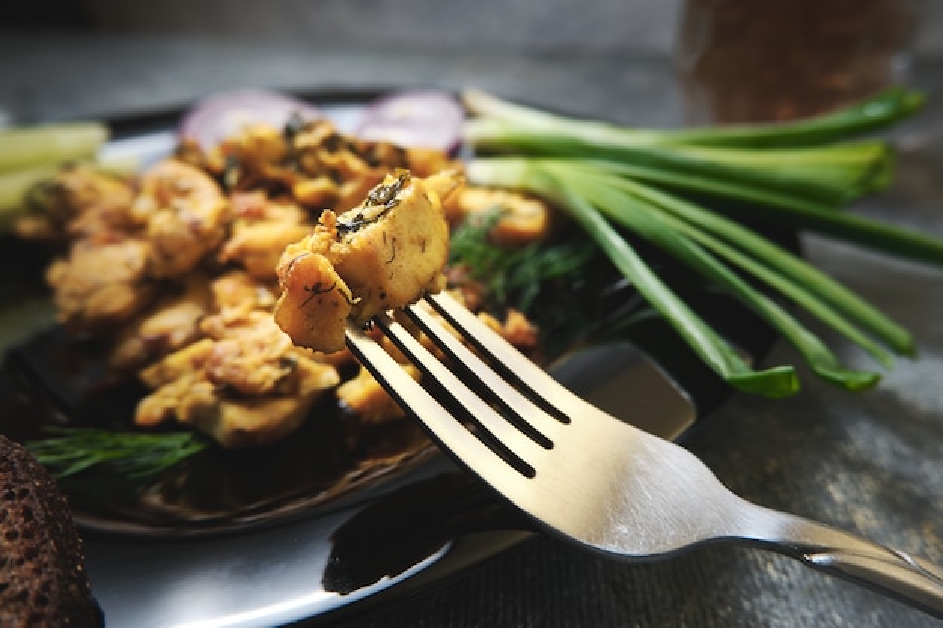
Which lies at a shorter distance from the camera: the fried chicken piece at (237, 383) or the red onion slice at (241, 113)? the fried chicken piece
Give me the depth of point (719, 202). 13.4 inches
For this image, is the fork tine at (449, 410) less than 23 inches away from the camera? yes
